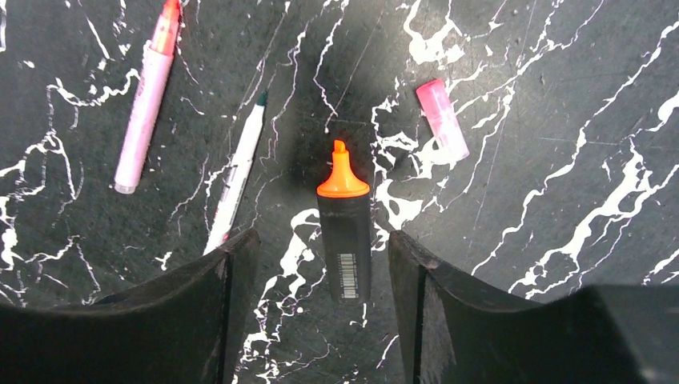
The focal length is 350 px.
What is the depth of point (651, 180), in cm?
17.7
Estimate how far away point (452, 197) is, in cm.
18.8
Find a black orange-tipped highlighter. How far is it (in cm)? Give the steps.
Position in the image: (343, 192)
Opposite edges: (320, 222), (369, 221)
Apparent span = √((369 - 320)² + (222 - 221)²) = 49 px
Actual span ≈ 2.6 cm
Distance = focal length · actual span / apparent span = 350 · 2.6 / 49 = 18.6 cm
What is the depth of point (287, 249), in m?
0.208
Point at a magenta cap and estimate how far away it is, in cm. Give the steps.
Position in the image: (432, 95)
Opposite edges: (428, 83), (440, 115)
Apparent span = √((440 - 428)² + (115 - 83)²) = 34 px
Actual span ≈ 1.6 cm
Distance = focal length · actual span / apparent span = 350 · 1.6 / 34 = 16.5 cm
